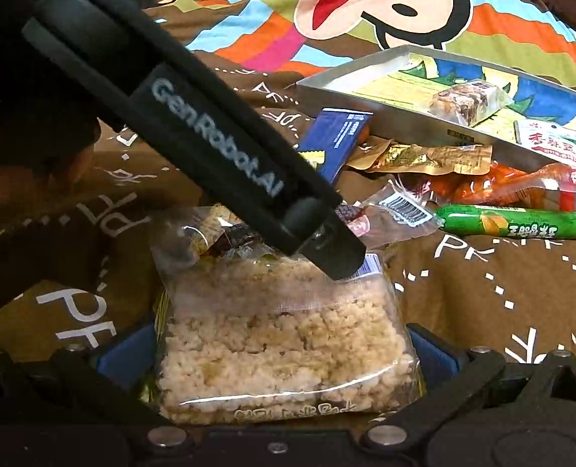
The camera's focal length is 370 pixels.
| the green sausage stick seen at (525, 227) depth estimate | 19.5 centimeters |
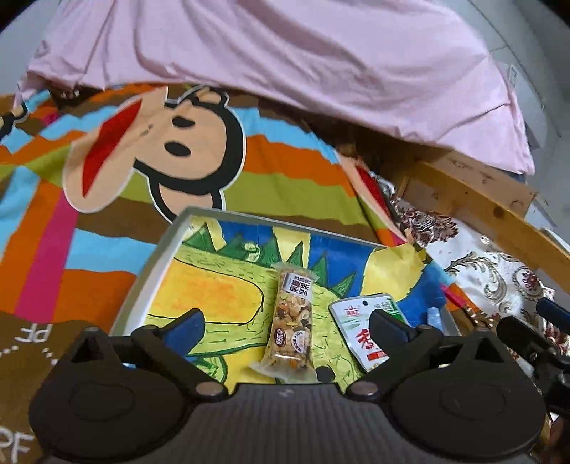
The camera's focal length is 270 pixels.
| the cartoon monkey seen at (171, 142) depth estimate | 38.1 centimeters |
